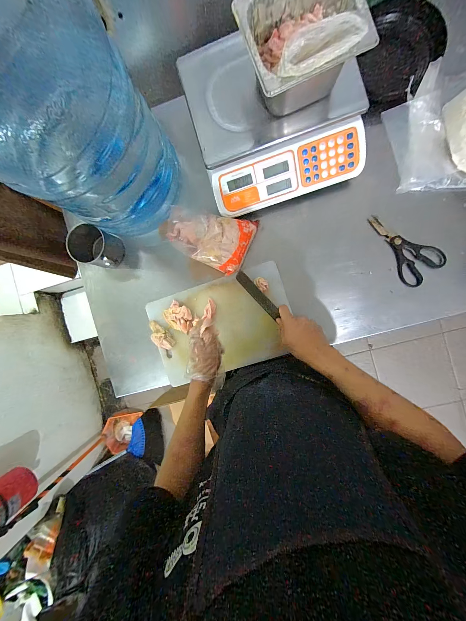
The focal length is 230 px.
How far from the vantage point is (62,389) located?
1337 millimetres

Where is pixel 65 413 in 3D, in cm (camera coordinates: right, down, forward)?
(-94.9, 58.4, 130.5)

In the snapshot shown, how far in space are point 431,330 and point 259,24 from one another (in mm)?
1486

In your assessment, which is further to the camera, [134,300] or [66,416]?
[66,416]

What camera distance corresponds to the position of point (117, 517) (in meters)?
1.25

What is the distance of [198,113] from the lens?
46.2cm

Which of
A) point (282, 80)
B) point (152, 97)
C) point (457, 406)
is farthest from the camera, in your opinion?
point (457, 406)

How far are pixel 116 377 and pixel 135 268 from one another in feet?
0.98

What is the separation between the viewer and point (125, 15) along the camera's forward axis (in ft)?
1.48

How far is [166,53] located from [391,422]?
2.935 ft

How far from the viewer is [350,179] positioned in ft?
1.66

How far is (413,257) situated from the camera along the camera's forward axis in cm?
52.3

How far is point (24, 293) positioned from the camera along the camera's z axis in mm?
1281

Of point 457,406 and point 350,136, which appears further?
point 457,406

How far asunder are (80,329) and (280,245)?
1.44m

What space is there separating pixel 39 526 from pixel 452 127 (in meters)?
2.00

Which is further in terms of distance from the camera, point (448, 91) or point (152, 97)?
point (152, 97)

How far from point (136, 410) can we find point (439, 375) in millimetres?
1836

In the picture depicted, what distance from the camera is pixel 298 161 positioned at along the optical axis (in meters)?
0.48

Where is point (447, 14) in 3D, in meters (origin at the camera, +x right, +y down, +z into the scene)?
(0.437, -0.604, 0.470)

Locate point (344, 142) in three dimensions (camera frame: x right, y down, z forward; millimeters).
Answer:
(227, -342, 469)

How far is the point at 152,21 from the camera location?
1.589 ft

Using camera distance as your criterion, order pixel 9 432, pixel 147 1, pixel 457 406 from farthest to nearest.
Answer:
pixel 457 406 > pixel 9 432 > pixel 147 1
